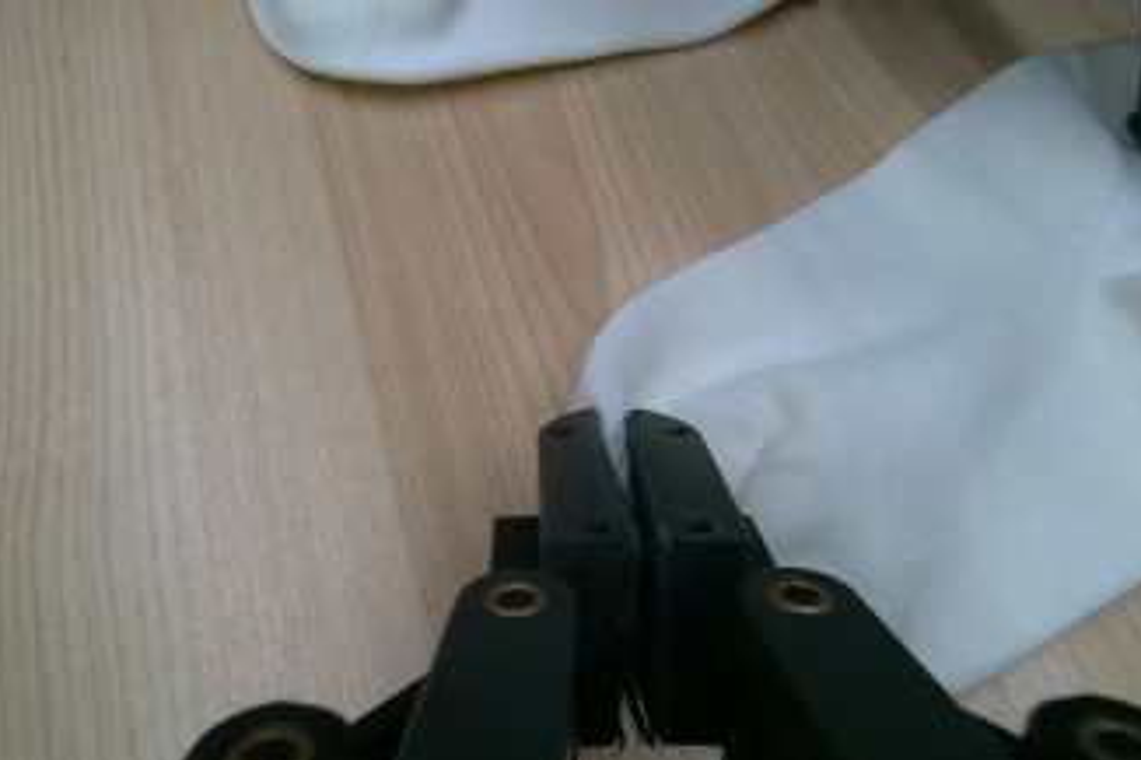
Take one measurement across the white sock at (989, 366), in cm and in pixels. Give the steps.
True size ≈ 8.1 cm
Edge pixels: (870, 171), (1126, 589)
Size in the image = √((1126 - 870)² + (589 - 171)²) = 490 px
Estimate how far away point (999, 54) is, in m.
0.17
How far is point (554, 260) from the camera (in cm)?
13.4
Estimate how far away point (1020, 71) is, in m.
0.16
